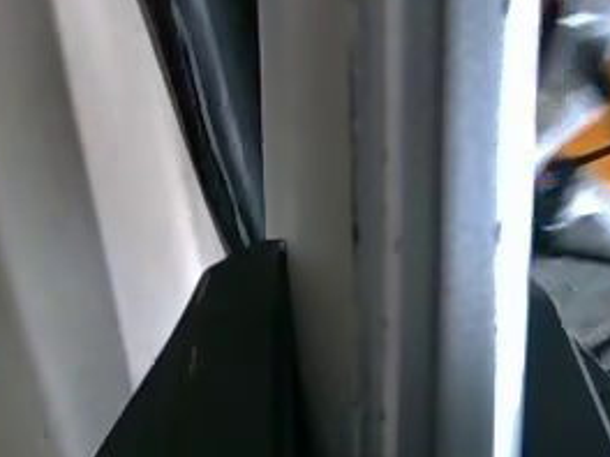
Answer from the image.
(1) Less than 120mm between the lens and pixel (x=250, y=453)?
A: Yes
B: No
Solution: A
(2) Less than 90mm between the lens and pixel (x=359, y=208)?
A: No
B: Yes
Solution: B
(3) Less than 110mm between the lens and pixel (x=183, y=451)?
A: Yes
B: No
Solution: A
(4) Less than 38mm between the lens and pixel (x=227, y=345)?
A: No
B: Yes
Solution: A
